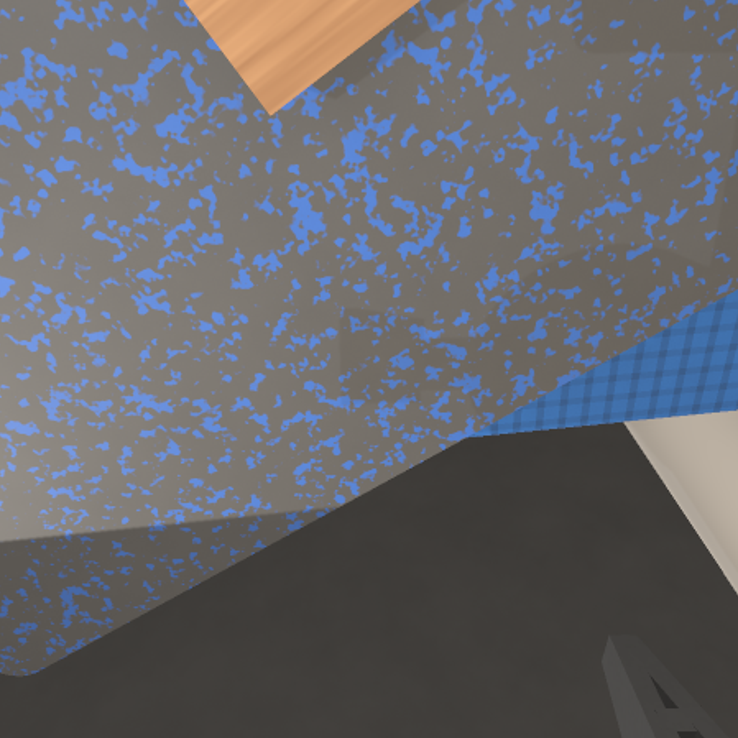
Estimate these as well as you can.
Give the range difference of the surface at <229, 475> relative to the surface at <401, 291>. Use cm. Reply in plain English.

4.3 cm more distance.

Which object has the greater depth, the surface at <523, 234> or the surface at <539, 20>? Reply in plain English.

The more distant is the surface at <523, 234>.

What is the depth value of the surface at <61, 53>? Use cm. Reply in plain English.

About 21.6 cm from the camera.

how far away is the surface at <505, 28> from the camera in this shot
Use cm. Reply in plain English.

Its depth is about 22.4 cm.

What is the distance between the camera and the surface at <475, 142>? Use cm. Reply in plain English.

Its depth is about 24.3 cm.

Can you measure the surface at <523, 234> to the surface at <475, 142>? Use cm. Reply in plain English.

About 4.1 cm.

Taking depth into account, what's the distance between the surface at <401, 291> and the surface at <229, 475>? Use cm. Reply in plain English.

Straight line: 11.8 cm.

